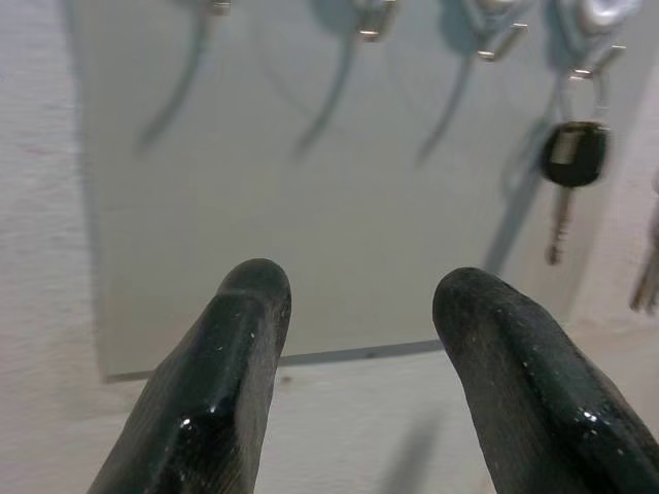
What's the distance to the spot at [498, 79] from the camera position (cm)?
Depth: 19.6 cm.
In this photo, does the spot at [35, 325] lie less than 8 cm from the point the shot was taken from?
No
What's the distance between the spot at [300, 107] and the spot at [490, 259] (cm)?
~13.6 cm
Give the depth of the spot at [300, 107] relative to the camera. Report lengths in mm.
I'd estimate 173 mm.
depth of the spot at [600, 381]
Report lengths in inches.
2.4 in, roughly.
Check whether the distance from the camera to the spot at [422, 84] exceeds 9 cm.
Yes
